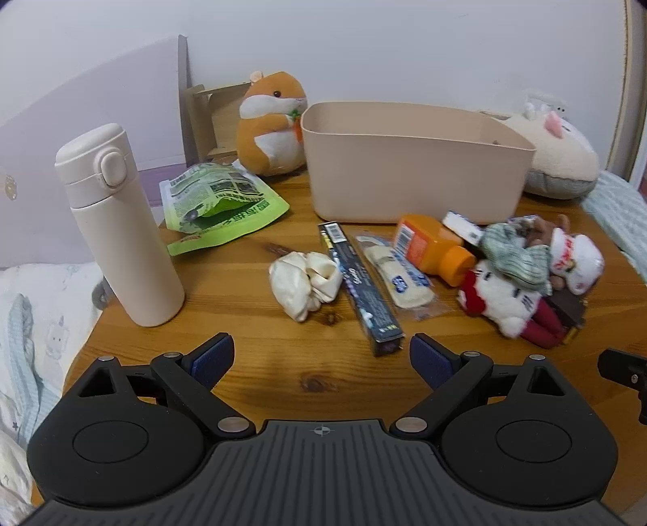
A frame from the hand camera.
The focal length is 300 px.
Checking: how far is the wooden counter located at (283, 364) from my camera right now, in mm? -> 226
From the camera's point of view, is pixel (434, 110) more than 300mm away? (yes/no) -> Yes
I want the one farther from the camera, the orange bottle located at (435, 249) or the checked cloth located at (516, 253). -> orange bottle
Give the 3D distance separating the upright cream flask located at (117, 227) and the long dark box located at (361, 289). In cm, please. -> 20.3
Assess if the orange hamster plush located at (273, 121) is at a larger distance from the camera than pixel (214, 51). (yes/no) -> No
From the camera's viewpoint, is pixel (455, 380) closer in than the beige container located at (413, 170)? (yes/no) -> Yes
